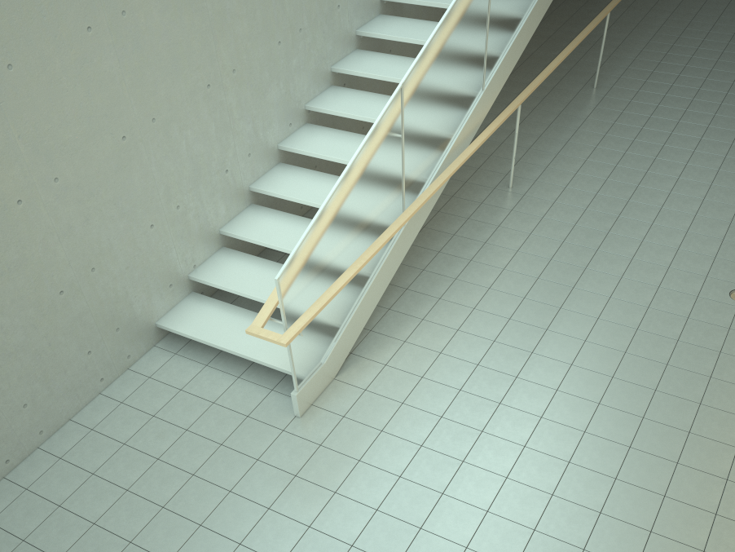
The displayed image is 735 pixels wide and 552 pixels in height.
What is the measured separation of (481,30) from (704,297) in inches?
111

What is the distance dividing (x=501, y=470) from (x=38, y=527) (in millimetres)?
3128

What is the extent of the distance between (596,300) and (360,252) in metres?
2.14

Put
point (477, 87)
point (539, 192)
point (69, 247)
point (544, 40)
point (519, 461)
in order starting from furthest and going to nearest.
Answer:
point (544, 40)
point (539, 192)
point (477, 87)
point (69, 247)
point (519, 461)

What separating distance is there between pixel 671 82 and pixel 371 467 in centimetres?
718

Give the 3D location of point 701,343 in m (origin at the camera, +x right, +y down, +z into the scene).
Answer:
(2.63, 0.52, 5.53)

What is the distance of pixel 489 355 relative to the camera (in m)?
5.54

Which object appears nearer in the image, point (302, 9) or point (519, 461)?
point (519, 461)

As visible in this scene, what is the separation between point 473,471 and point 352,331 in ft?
5.05

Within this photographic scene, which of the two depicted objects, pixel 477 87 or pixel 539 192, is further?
pixel 539 192

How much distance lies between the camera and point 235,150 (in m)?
6.36

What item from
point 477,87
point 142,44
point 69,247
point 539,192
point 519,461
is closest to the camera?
point 519,461

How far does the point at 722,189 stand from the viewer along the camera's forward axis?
745 centimetres

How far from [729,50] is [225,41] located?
734 cm

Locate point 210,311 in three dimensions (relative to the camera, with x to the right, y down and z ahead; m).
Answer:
(-1.30, 0.30, 5.93)

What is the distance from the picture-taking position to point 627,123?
28.8 feet

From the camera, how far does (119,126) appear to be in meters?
5.24

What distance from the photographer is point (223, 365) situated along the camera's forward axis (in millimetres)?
5613

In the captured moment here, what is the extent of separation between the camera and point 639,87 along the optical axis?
9.57 metres

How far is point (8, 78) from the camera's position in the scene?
447cm

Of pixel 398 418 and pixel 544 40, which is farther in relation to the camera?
pixel 544 40

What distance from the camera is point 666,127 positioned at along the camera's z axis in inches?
340

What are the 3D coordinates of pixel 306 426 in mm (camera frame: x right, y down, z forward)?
(-447, 1068, 4993)
